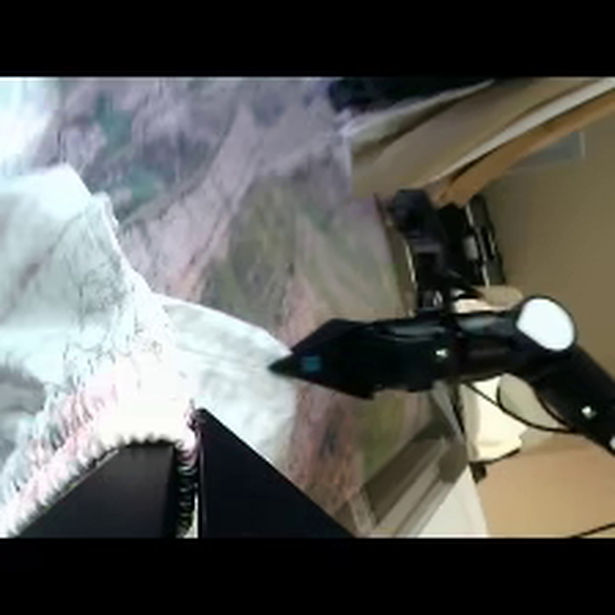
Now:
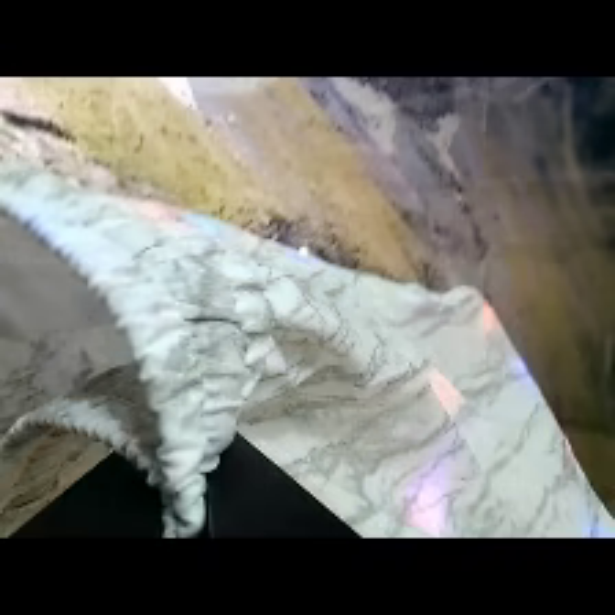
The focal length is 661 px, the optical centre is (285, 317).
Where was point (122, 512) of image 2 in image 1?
on the gripper
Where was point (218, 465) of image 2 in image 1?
on the gripper
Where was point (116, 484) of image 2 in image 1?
on the gripper
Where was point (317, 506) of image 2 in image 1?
on the gripper
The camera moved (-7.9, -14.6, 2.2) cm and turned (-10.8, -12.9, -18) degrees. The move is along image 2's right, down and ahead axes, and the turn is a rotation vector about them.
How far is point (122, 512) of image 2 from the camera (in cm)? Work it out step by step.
In image 1: it moves with the camera, so can't triangulate
Depth ≈ 10.7 cm
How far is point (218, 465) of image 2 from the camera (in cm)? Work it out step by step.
In image 1: it moves with the camera, so can't triangulate
Depth ≈ 12.5 cm
